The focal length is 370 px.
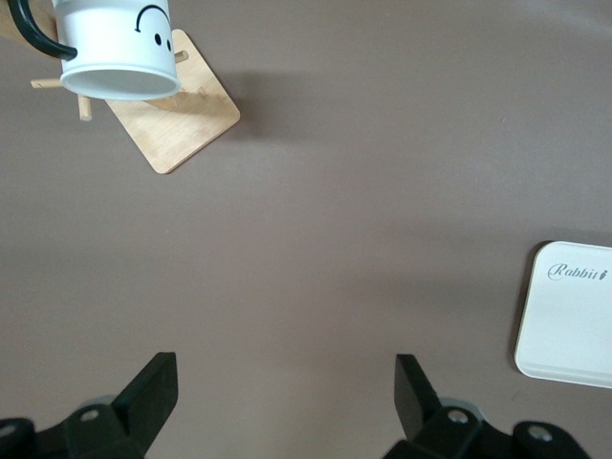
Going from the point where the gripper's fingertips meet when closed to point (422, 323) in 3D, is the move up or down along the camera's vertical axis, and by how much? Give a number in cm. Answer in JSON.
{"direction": "down", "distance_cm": 8.3}

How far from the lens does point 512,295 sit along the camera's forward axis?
0.58 meters

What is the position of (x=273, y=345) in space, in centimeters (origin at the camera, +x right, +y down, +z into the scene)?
(-5.9, 18.5, 61.1)

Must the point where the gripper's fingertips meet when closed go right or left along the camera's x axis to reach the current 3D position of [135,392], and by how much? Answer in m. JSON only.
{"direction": "left", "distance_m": 0.045}

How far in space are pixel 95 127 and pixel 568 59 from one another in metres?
0.72

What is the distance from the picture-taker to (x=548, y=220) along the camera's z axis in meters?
0.56

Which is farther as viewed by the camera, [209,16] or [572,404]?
[572,404]

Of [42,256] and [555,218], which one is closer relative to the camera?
[555,218]

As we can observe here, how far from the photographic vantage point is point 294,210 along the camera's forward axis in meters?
0.58

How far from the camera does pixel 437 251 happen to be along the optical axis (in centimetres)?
57.9

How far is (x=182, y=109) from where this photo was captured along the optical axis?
1.843ft

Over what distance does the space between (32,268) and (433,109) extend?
696mm

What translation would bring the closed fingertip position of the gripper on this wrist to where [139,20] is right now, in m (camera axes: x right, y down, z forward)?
(-0.124, -0.231, 0.126)

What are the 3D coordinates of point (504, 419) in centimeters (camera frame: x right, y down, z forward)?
(32.3, 30.7, 60.7)

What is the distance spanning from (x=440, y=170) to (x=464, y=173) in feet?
0.12

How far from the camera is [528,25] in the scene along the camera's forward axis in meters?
0.53

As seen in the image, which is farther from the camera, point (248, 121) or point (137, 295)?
point (137, 295)

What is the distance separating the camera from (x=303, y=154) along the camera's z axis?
1.872ft

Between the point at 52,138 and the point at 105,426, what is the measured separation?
637 mm

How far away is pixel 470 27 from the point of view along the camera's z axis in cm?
53.5

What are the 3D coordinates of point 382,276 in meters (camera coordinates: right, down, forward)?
(0.117, 0.069, 0.588)

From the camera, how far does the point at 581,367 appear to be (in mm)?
588

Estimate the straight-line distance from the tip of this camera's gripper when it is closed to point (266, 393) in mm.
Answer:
506

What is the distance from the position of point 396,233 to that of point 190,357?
39.6 centimetres

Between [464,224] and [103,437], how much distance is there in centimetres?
56.4
